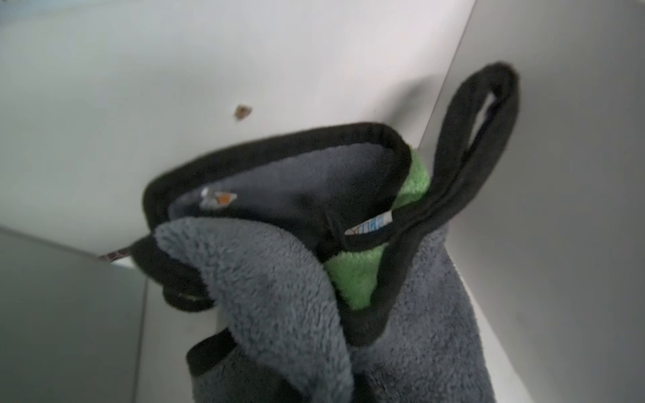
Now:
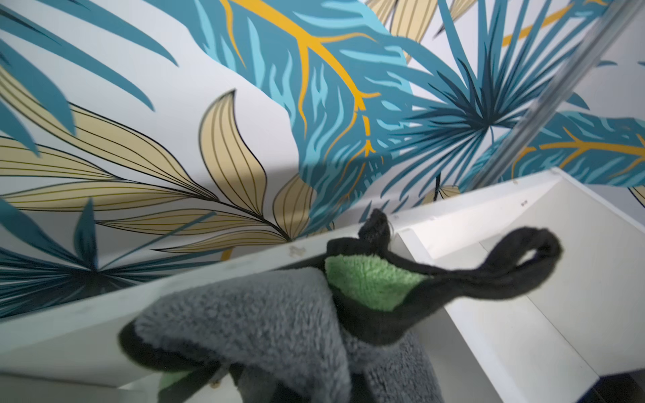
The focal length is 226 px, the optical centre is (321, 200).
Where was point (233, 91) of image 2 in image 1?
out of view
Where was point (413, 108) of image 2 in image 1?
out of view
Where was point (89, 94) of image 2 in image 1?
out of view
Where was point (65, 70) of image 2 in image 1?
out of view
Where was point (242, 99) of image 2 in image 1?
out of view
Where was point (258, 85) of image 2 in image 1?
out of view
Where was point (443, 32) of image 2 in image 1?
out of view
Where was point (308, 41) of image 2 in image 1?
out of view
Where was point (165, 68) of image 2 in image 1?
out of view
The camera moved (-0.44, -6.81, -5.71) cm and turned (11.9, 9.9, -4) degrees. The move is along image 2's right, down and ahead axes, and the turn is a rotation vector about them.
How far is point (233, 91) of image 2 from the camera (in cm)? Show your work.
Match in image 1: out of view, so can't triangulate
Depth by eye ≈ 27.6 cm
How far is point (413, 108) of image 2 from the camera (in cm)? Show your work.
Match in image 1: out of view, so can't triangulate
Depth by eye ≈ 39.5 cm
